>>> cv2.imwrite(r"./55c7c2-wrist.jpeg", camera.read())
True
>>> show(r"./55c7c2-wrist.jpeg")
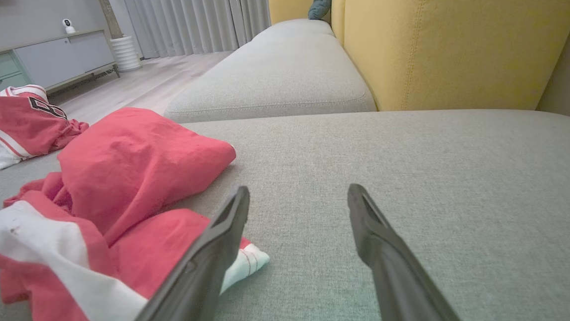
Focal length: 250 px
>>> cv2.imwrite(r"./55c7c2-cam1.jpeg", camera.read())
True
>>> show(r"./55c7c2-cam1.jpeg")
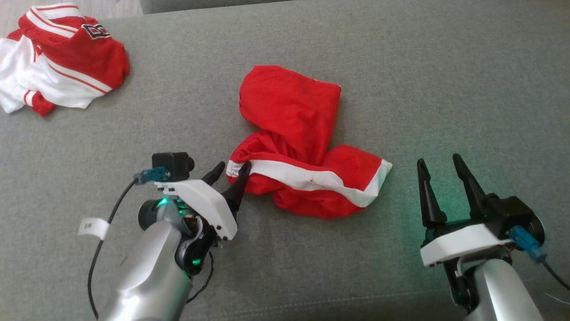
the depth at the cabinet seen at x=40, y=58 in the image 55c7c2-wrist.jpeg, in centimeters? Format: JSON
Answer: {"value_cm": 199.2}
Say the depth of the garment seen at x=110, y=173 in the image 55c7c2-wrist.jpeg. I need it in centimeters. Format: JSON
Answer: {"value_cm": 19.0}
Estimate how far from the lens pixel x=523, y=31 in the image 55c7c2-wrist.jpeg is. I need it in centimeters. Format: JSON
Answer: {"value_cm": 40.3}
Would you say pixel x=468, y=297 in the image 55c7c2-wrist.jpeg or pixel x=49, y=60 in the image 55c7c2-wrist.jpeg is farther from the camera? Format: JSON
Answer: {"value": "pixel x=49, y=60 in the image 55c7c2-wrist.jpeg"}
